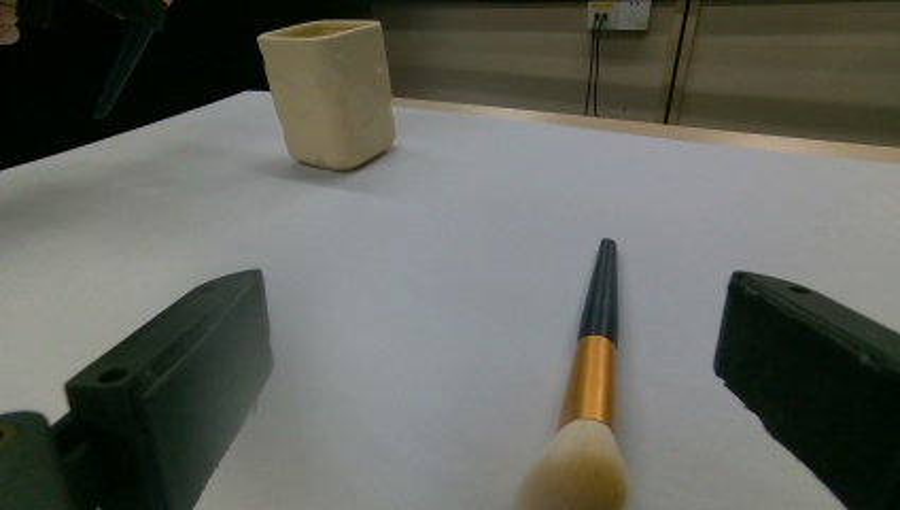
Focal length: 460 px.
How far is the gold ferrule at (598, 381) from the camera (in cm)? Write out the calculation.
True span ≈ 1.6 cm
Opposite edges: (569, 381), (614, 381)
Apparent span = 614 - 569 = 45 px
Distance = focal length * true span / apparent span = 460 * 1.6 / 45 = 16.4 cm
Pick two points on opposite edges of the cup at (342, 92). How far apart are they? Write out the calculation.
True span ≈ 9.5 cm
Opposite edges: (277, 106), (389, 83)
Apparent span = sqrt((389 - 277)^2 + (106 - 83)^2) = 114 px
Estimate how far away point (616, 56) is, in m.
1.354
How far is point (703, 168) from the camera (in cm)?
35.4
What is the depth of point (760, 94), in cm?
125.0
